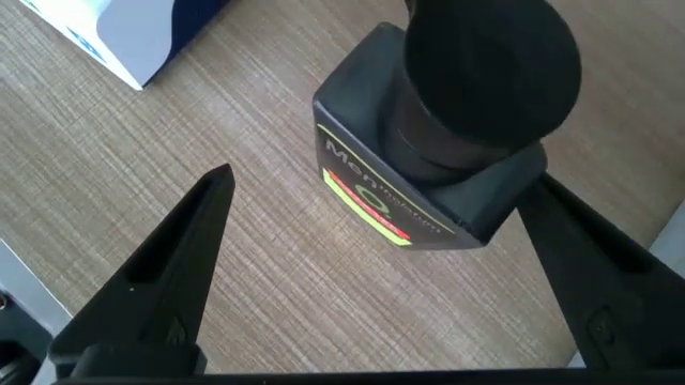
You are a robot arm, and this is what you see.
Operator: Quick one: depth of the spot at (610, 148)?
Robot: Somewhere near 8.0 inches.
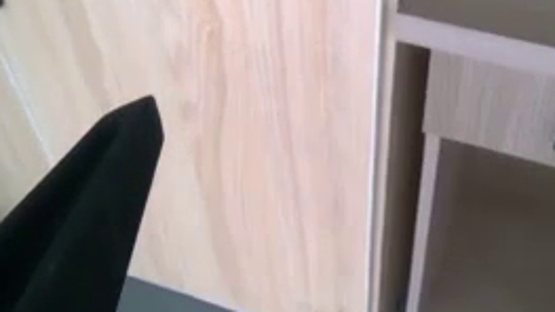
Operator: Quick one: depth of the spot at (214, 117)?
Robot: Somewhere near 28.0 inches.
